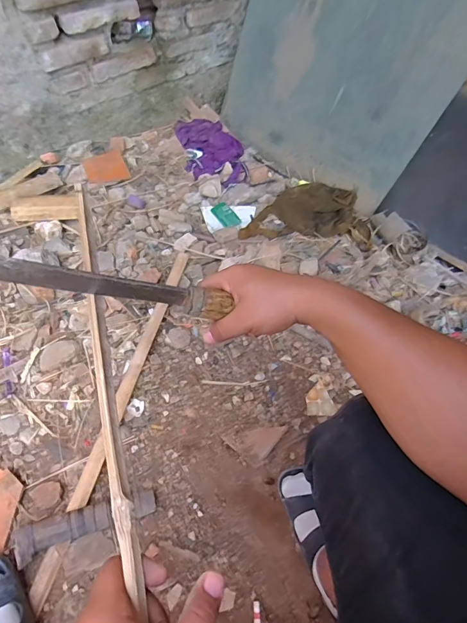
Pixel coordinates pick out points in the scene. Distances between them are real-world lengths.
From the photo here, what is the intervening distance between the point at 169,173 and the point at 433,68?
2.545ft

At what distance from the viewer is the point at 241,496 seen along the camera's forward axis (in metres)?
0.734

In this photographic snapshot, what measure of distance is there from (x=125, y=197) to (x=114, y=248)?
0.662 feet

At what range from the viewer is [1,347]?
2.763 feet

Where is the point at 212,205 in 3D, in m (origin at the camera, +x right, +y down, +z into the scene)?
(-0.068, -0.337, 1.181)

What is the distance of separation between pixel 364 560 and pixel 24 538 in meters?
0.590

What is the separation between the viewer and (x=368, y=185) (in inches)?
41.78

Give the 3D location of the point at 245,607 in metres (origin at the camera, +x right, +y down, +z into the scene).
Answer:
(0.020, 0.503, 0.634)

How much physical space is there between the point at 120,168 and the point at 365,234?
31.16 inches

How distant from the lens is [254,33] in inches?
45.41

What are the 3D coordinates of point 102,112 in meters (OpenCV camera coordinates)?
(-0.425, -0.643, 1.206)

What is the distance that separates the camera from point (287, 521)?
27.81 inches

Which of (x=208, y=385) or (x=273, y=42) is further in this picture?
(x=273, y=42)

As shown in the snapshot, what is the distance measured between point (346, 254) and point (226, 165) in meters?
0.503

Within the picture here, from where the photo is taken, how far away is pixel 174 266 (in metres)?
1.004

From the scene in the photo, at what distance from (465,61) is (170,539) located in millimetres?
1183

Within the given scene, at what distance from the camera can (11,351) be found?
847 mm

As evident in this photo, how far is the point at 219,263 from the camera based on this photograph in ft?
3.398

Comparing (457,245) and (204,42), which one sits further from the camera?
(204,42)

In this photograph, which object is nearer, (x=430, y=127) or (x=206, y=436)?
(x=206, y=436)

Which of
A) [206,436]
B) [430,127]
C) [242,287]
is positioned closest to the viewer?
[242,287]

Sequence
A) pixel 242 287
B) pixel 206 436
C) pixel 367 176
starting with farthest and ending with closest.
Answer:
pixel 367 176, pixel 206 436, pixel 242 287

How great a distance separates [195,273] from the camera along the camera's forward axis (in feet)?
3.312
